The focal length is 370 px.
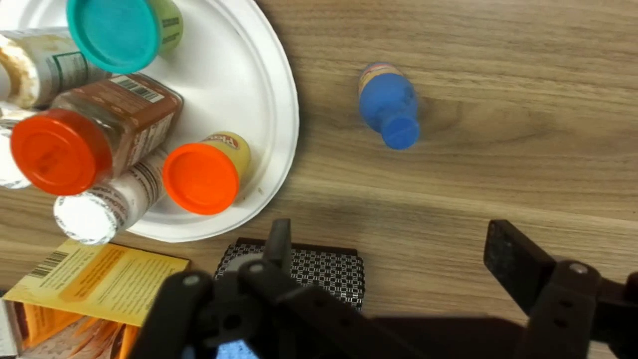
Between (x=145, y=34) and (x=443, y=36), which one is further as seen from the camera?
(x=443, y=36)

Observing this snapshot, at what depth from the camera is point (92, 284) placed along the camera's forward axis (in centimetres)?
29.4

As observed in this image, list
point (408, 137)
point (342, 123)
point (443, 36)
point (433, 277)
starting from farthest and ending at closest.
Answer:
point (433, 277), point (342, 123), point (443, 36), point (408, 137)

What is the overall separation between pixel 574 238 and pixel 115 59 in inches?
14.37

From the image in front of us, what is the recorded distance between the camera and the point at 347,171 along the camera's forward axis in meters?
0.29

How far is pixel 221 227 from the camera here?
30.2 centimetres

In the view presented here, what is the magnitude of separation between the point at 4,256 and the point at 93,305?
16.1cm

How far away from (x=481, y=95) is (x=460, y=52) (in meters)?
0.04

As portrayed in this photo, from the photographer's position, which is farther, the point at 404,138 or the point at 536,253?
the point at 404,138

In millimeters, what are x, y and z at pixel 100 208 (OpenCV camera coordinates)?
(-134, 16, 224)

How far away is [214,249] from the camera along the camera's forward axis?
0.34m

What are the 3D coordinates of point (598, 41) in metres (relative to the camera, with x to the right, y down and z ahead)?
(0.182, -0.092, 0.240)

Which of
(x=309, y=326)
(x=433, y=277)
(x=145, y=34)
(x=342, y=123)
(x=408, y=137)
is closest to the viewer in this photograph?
(x=309, y=326)

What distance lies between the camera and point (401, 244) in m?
0.32

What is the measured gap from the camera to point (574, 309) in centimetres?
8.9

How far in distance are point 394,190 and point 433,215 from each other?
0.04m

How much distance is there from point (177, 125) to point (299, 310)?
23.9cm

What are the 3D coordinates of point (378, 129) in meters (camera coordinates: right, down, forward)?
(0.030, -0.027, 0.193)

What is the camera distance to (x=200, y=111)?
281 mm

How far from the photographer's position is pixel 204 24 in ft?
0.83

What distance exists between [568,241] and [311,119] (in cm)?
23.8

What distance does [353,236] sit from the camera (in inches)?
12.61
